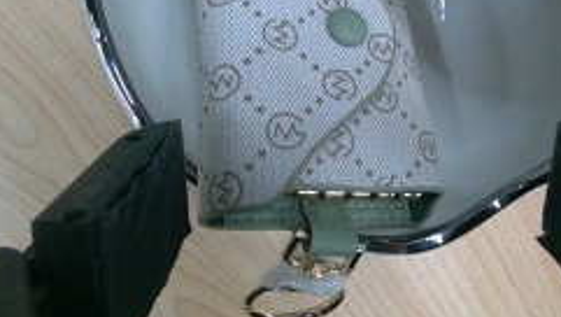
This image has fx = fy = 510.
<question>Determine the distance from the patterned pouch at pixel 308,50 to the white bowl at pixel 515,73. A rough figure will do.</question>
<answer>63 mm</answer>
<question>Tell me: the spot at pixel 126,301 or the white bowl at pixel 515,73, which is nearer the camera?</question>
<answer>the spot at pixel 126,301</answer>
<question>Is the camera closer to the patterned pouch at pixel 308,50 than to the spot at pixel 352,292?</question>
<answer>yep</answer>
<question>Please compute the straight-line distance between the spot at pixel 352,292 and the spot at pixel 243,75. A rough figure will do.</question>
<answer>147 mm</answer>
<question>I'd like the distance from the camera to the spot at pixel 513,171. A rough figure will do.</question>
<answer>123 mm</answer>
